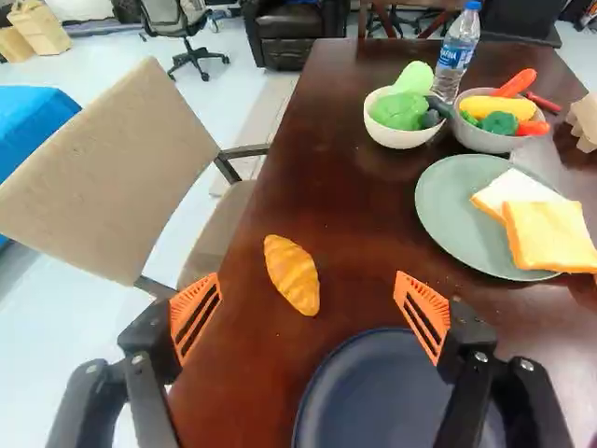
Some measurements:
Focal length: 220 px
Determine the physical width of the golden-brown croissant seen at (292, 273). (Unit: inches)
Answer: 2.6 inches or so.
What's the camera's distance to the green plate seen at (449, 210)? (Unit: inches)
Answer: 15.2 inches, roughly.
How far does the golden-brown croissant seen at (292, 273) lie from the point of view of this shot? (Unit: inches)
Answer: I'd estimate 12.2 inches.
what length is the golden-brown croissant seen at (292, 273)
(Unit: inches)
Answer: Roughly 4.8 inches at its longest.
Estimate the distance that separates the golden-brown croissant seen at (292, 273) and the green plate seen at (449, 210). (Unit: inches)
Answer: The distance is about 11.5 inches.
